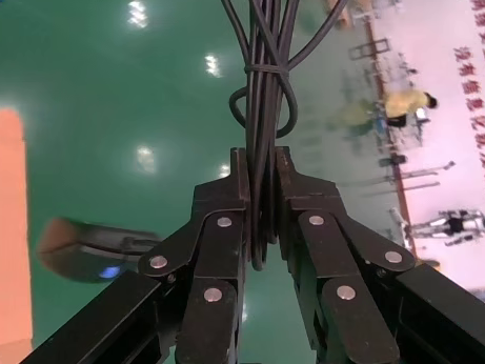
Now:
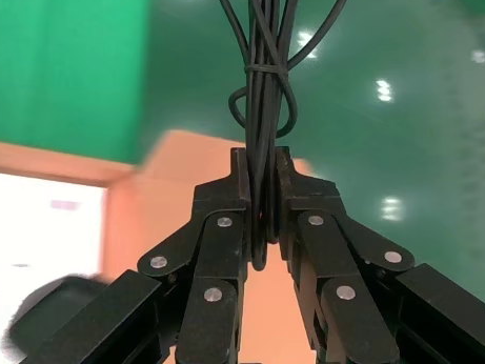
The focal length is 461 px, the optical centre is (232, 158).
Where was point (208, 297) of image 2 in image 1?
on the gripper
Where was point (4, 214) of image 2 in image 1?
out of view
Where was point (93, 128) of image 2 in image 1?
out of view
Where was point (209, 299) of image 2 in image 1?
on the gripper
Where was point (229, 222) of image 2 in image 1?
on the gripper
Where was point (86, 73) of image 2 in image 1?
out of view
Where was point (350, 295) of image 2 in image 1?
on the gripper
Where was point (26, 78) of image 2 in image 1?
out of view
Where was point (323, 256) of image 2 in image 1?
on the gripper
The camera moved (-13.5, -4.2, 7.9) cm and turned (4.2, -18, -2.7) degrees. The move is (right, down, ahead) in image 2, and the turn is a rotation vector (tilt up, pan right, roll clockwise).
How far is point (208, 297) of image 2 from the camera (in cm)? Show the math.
In image 1: it moves with the camera, so can't triangulate
Depth by eye: about 8.9 cm
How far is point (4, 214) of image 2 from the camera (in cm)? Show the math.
In image 1: out of view, so can't triangulate
Depth by eye: about 37.2 cm
